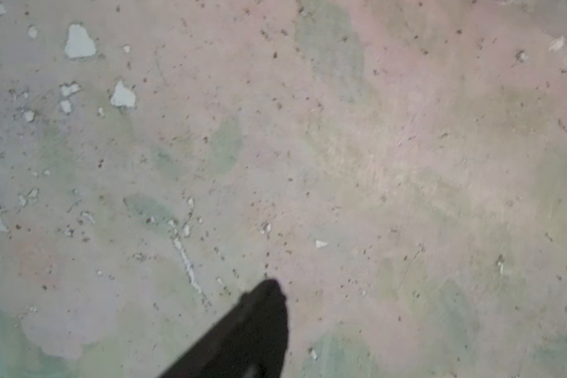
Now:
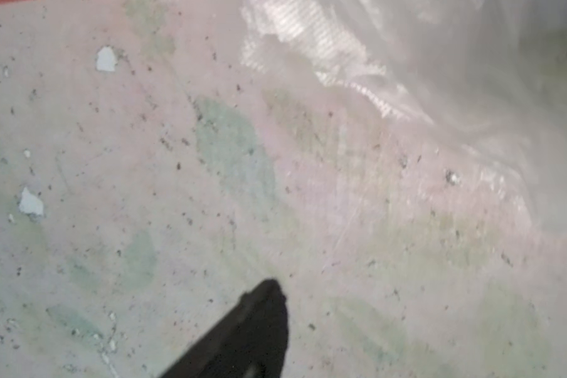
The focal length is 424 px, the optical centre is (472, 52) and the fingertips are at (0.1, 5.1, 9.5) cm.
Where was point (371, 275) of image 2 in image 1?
[443, 147]
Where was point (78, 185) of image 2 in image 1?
[173, 76]
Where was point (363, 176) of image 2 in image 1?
[444, 57]
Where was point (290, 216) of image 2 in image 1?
[374, 96]
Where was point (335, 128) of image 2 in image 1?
[424, 16]
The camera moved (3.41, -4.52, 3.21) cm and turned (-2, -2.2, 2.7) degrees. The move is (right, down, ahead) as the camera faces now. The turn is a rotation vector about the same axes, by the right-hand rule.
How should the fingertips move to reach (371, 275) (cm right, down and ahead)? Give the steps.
In image 1: (443, 147)
Lens distortion: small
Corrected for the turn = (443, 147) rotated by (2, 2.2, -2.7) degrees = (464, 132)
Disparity in y = 132 - 275 = -143 px
Pixels from centre = 132 - 52 = 80 px
Depth = (focal length * move down - pixels from centre * move ahead) / disparity = (424 * (-4.52) - 80 * 3.21) / (-143) = (-1916.48 - 256.8) / (-143) = -2173.28 / (-143) = 15.2 cm
Right of the camera ≈ -3.6 cm
Down from the camera ≈ 7.5 cm
Offset = (right, down, depth) - fingertips = (-3.6, 7.5, 15.2) - (0.1, 5.1, 9.5) = (-3.7, 2.4, 5.7) cm
Is that point where the fingertips would close? no
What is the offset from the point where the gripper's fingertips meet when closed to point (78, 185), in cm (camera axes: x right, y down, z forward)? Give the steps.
In image 1: (173, 76)
Lens distortion: small
Corrected for the turn = (173, 76) rotated by (2, 2.2, -2.7) degrees = (198, 74)
Disparity in x = 198 - 78 = 120 px
Pixels from centre = 198 - 472 = -274 px
Depth = (focal length * move right - pixels from centre * move ahead) / disparity = (424 * 3.41 - (-274) * 3.21) / 120 = (1445.84 - (-879.54)) / 120 = 2325.38 / 120 = 19.4 cm
Right of the camera ≈ -18.2 cm
Down from the camera ≈ 5.7 cm
Offset = (right, down, depth) - fingertips = (-18.2, 5.7, 19.4) - (0.1, 5.1, 9.5) = (-18.3, 0.6, 9.9) cm
Is that point where the fingertips would close? no
